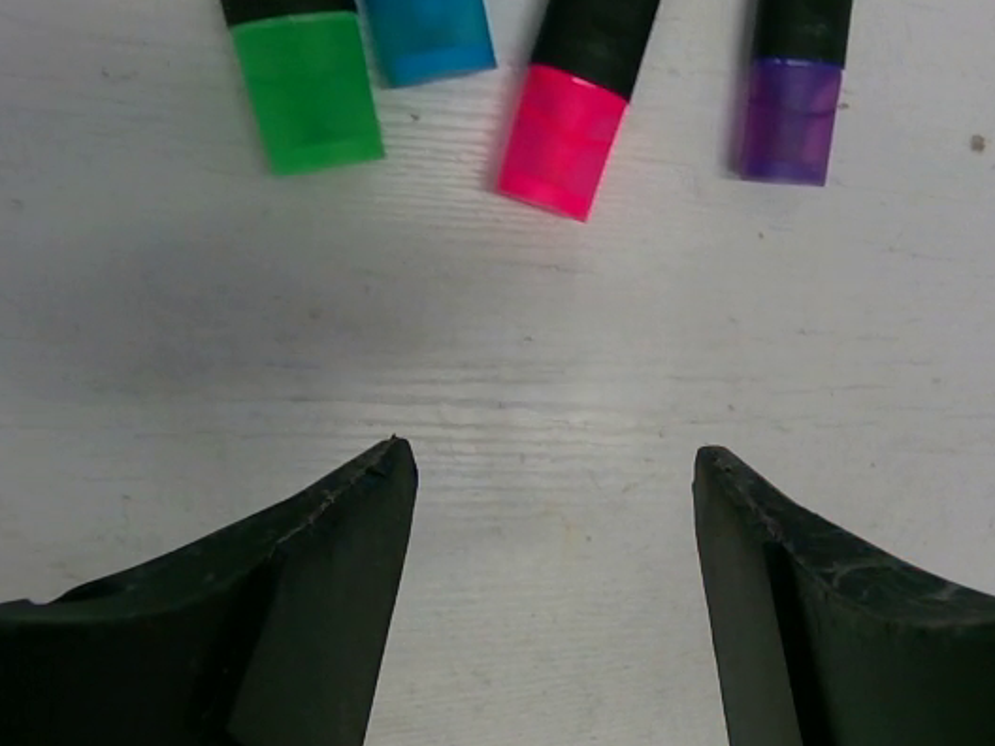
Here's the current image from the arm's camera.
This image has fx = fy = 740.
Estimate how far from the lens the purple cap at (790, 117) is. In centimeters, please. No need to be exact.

20 centimeters

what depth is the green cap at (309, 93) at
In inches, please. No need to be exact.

6 inches

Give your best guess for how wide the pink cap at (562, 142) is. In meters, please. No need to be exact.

0.03 meters

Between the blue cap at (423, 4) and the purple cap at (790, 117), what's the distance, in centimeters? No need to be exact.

10 centimeters

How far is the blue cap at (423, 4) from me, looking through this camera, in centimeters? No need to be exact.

16 centimeters

